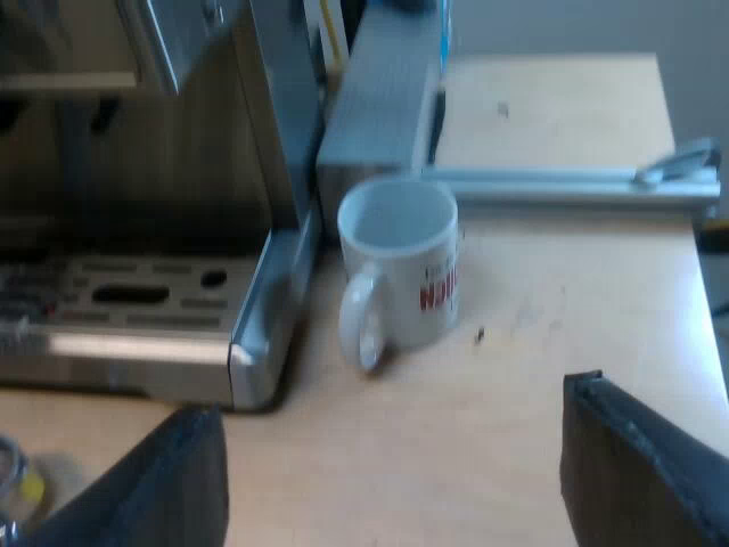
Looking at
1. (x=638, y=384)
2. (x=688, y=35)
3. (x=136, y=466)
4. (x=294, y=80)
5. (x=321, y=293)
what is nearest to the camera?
(x=136, y=466)

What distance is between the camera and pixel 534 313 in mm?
522

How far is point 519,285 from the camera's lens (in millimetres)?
544

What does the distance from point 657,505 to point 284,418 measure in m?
0.410

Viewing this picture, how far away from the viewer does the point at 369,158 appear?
0.538 meters

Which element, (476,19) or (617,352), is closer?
(617,352)

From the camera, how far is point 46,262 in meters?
0.527

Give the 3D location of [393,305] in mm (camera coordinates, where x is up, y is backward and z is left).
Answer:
(-14, -474, -13)

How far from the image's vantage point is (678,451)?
0.278 feet

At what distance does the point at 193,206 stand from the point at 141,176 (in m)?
0.042

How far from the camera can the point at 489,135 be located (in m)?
0.691

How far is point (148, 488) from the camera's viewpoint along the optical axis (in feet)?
0.280

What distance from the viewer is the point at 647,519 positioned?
86 millimetres

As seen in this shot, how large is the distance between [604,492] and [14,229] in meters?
0.564

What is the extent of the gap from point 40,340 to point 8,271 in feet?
0.271

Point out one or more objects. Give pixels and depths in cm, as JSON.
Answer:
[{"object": "white mug", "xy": [399, 268], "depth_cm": 44.9}, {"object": "metal rail", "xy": [570, 182], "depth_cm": 58.5}]

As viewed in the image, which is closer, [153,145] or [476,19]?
[153,145]

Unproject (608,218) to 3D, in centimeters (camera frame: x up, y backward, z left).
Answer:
(5.7, -58.8, -19.7)
